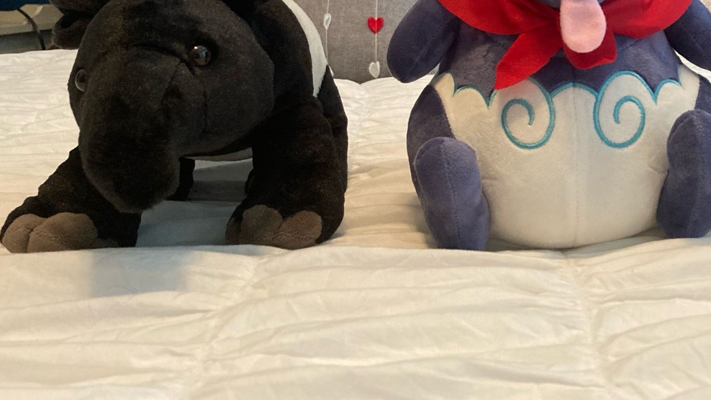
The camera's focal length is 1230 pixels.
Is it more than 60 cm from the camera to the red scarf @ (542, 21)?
yep
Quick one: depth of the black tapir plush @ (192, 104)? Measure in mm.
Roughly 1014 mm.
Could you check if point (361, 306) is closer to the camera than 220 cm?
yep
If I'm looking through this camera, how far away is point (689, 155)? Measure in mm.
The depth is 1095 mm.
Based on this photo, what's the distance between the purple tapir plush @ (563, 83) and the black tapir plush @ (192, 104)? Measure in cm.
Approximately 32.1 cm.
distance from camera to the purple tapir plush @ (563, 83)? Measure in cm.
110.1 cm, roughly.
